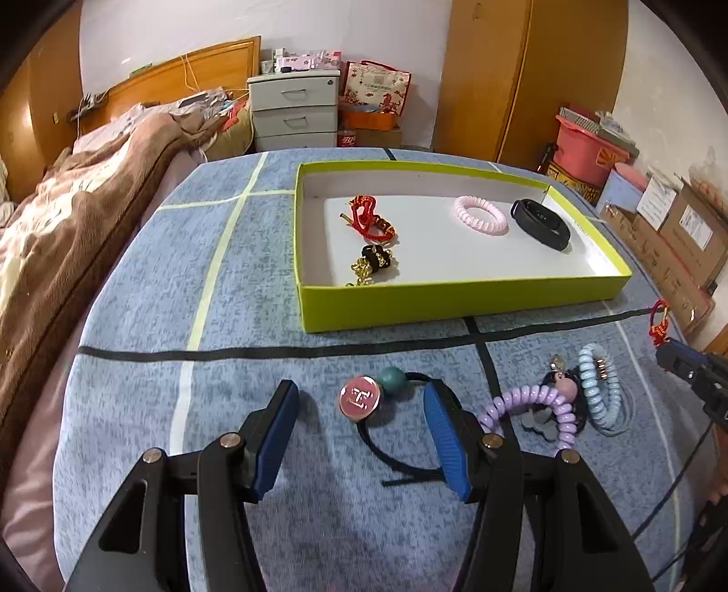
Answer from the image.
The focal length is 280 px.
<question>How distant is the teal bead located at column 392, row 380 from the pink button located at column 360, row 399, in m? Reply in plain English.</question>
<answer>Just about 0.016 m.</answer>
<question>What's the distance to point column 557, row 331 from the camera position, in m? Reply in plain English.</question>
<answer>It's 0.153 m away.</answer>
<question>Is distance camera to point column 421, row 179 smaller than 0.3 m?</question>
<answer>Yes.</answer>
<question>how far away is the pink button located at column 360, row 399 from the camera in this shot
(Unit: m) Reply in plain English.</question>
<answer>0.115 m or so.</answer>
<question>Distance between point column 191, row 191 and point column 410, row 430 please
(Unit: m) Reply in plain English.</question>
<answer>Best guess: 0.297 m.</answer>
<question>Camera-to-teal bead located at column 392, row 380 range, in m? Reply in plain English.</question>
<answer>Depth: 0.119 m.</answer>
<question>Identify whichever of point column 184, row 104 and point column 351, row 463 lies farther from the camera. Reply in plain English.</question>
<answer>The farther one is point column 184, row 104.</answer>
